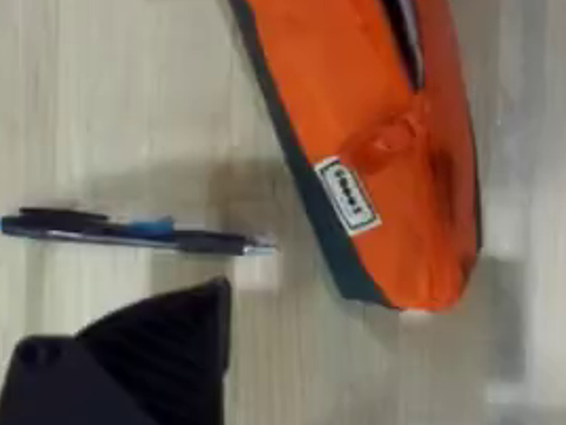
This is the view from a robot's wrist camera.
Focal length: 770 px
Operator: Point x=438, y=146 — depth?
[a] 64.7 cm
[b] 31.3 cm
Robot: [b] 31.3 cm
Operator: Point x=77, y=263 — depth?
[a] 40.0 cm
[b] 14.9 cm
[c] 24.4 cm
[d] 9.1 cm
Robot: [a] 40.0 cm
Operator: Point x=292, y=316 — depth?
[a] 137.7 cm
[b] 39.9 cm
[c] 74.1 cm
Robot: [b] 39.9 cm
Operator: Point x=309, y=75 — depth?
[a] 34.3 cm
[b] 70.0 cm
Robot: [a] 34.3 cm
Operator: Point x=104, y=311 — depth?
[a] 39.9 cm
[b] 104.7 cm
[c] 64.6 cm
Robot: [a] 39.9 cm
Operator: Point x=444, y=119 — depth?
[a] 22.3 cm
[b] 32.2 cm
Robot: [b] 32.2 cm
